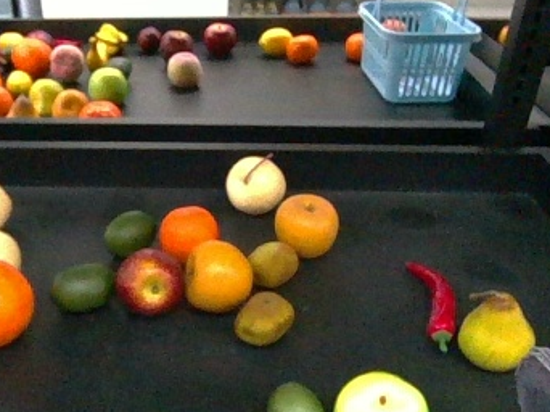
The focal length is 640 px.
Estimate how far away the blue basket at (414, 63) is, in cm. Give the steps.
Physical size ≈ 27.2 cm
Edge pixels: (365, 39), (479, 34)
Size in pixels = √((479 - 365)² + (39 - 34)²) = 114 px
Depth = focal length × physical size / size in pixels = 640 × 27.2 / 114 = 152.7 cm
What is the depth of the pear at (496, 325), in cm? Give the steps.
Physical size ≈ 8.3 cm
Edge pixels: (496, 292), (496, 370)
Size in pixels = 370 - 292 = 78 px
Depth = focal length × physical size / size in pixels = 640 × 8.3 / 78 = 68.1 cm
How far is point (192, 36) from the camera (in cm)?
203.1
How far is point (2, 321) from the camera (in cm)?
69.1
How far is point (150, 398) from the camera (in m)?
0.655
